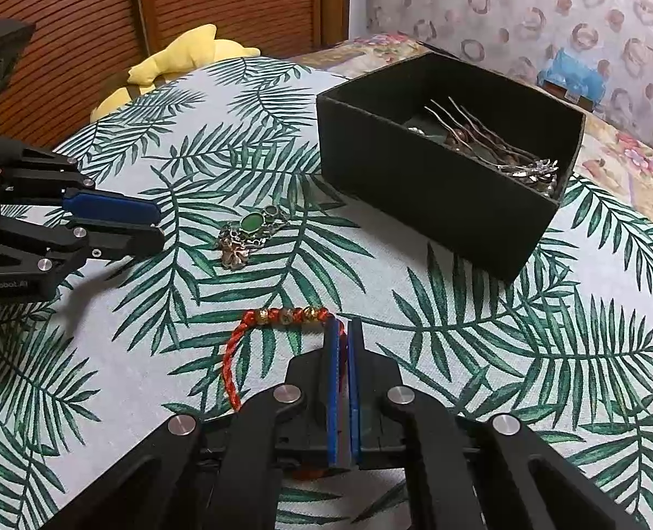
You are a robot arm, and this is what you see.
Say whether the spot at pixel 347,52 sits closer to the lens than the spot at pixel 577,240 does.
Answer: no
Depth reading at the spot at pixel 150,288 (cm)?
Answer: 15.8 cm
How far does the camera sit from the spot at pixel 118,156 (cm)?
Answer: 24.2 cm
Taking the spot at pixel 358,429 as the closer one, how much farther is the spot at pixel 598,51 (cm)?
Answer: 98.2 cm
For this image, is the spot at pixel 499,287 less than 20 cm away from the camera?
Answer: yes
